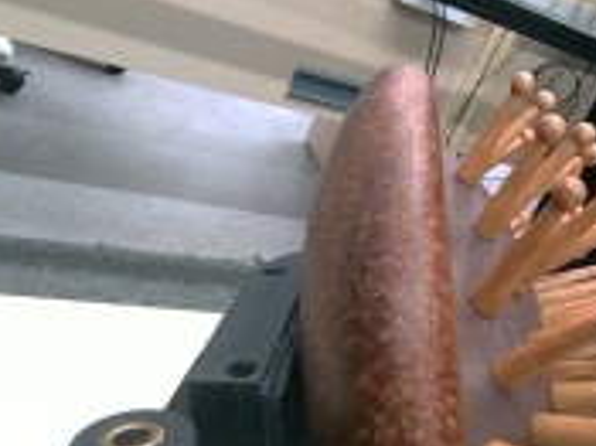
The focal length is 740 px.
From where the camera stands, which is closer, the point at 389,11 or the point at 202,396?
the point at 202,396

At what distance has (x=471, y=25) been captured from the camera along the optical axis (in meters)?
1.415

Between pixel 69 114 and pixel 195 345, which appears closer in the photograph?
pixel 195 345

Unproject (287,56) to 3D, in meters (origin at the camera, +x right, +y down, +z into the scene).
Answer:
(-0.012, -0.302, 1.383)

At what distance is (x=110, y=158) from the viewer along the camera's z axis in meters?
1.677

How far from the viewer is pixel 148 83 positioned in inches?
80.83

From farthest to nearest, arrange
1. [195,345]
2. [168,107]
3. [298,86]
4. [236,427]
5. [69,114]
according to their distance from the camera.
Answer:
1. [168,107]
2. [69,114]
3. [298,86]
4. [195,345]
5. [236,427]

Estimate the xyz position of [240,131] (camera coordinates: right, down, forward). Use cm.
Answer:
(-14.4, -24.2, 202.9)

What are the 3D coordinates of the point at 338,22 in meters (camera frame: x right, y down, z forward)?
(0.079, -0.361, 1.358)

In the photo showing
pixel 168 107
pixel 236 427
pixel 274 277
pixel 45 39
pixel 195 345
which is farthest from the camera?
pixel 168 107

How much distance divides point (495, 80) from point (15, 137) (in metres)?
0.983

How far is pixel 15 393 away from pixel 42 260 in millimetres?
1074

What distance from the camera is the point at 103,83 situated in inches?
77.11

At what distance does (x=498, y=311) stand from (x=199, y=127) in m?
1.891

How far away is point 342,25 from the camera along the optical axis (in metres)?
1.366

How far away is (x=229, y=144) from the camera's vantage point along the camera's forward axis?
6.346 ft

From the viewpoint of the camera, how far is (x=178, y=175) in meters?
1.725

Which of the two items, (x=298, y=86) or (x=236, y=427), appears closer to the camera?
(x=236, y=427)

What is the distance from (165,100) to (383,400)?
200.7 cm

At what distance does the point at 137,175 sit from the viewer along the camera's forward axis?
65.45 inches

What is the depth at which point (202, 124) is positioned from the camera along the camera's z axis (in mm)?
1977

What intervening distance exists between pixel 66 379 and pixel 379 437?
27.9cm

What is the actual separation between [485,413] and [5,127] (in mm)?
1667
